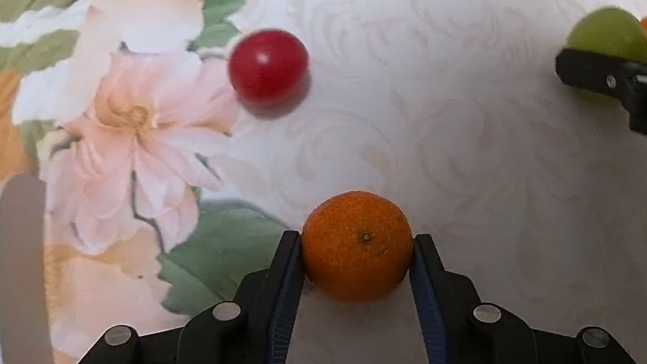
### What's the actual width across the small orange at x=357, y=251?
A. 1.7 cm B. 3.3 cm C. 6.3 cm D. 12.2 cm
B

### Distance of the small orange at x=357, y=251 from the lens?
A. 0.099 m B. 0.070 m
A

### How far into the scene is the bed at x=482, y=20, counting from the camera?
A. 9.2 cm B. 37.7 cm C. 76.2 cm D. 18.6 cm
D

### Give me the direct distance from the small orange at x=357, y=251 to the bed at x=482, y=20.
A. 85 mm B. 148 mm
B

